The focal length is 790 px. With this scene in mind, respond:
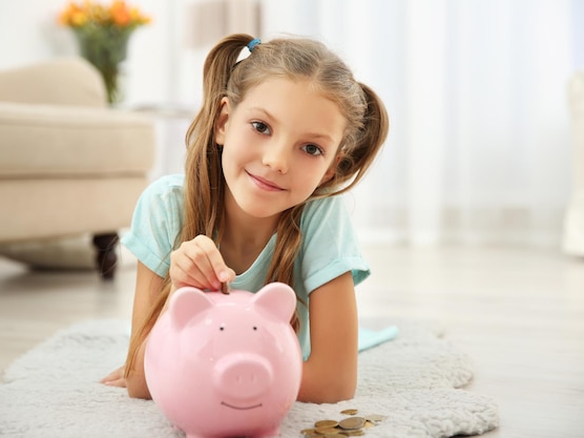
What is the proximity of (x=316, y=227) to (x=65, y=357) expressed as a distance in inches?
21.1

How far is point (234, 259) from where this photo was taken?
3.92 ft

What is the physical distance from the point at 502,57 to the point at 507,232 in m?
0.73

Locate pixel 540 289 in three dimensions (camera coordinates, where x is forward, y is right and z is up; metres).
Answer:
(2.19, 0.69, -0.19)

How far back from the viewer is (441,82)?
3.36 meters

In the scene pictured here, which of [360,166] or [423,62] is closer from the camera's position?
[360,166]

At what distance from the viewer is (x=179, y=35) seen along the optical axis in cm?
375

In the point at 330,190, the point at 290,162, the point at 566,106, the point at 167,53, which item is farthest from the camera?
the point at 167,53

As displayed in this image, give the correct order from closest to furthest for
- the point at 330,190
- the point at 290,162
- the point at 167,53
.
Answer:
the point at 290,162, the point at 330,190, the point at 167,53

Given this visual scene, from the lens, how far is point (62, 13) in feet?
11.1

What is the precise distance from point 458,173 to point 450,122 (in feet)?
0.75

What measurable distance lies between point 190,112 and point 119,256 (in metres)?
0.82

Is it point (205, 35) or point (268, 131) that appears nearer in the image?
point (268, 131)

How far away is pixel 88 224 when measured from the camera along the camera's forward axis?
2.23m

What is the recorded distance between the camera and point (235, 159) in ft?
3.52

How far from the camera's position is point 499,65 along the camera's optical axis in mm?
3298

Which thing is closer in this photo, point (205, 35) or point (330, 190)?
point (330, 190)

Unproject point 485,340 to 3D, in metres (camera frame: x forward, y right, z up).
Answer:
(1.55, 0.38, -0.24)

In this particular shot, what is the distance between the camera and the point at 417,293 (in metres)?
2.15

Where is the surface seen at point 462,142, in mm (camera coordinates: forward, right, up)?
(3354, 725, 326)

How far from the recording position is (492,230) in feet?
11.0

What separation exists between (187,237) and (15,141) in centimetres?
105

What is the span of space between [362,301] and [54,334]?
2.64 ft
